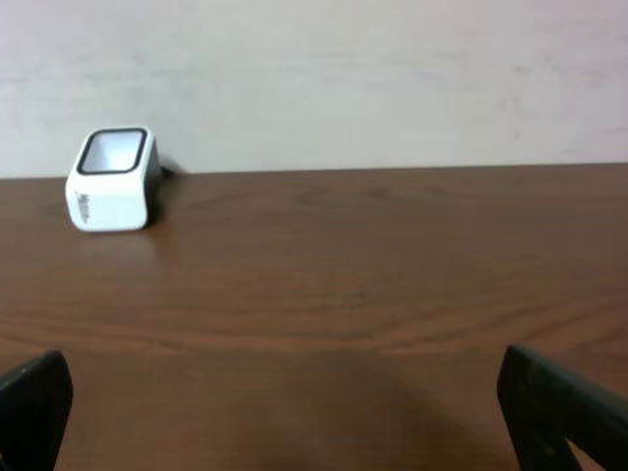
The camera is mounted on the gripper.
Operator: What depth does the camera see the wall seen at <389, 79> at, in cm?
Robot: Looks like 54.9 cm.
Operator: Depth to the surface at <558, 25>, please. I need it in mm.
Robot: Looks like 526 mm.
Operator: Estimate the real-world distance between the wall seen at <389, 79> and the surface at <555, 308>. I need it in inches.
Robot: It comes to 13.1 in.
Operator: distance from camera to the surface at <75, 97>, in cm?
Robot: Its depth is about 54.2 cm.
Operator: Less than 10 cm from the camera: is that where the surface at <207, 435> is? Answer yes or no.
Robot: no
